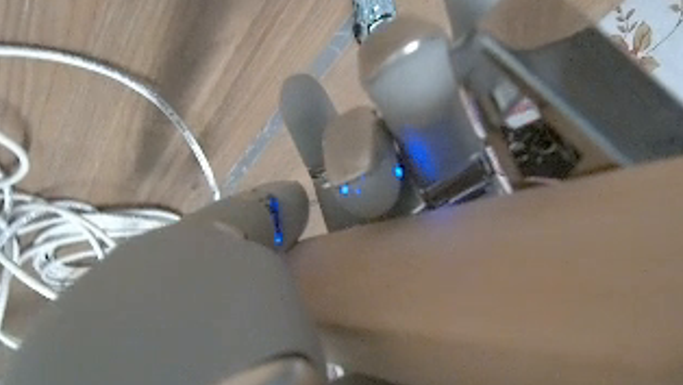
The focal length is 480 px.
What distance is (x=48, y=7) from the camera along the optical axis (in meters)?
0.252

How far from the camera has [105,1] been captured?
261 millimetres

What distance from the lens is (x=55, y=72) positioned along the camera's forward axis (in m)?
0.287

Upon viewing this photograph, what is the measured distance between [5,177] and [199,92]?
145 mm

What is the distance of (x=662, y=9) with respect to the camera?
45.0 cm

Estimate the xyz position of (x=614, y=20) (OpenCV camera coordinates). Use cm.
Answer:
(26.7, -15.3, 47.9)

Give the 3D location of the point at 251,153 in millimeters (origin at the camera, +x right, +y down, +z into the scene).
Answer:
(-82, -32, 443)

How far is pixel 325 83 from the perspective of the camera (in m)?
0.397

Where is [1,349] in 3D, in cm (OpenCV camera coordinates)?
(-41.9, 17.8, 59.1)

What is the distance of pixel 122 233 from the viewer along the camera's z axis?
1.455ft

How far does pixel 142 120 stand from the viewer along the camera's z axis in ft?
1.153

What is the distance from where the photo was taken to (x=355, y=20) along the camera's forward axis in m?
0.345

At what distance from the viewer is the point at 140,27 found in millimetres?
284
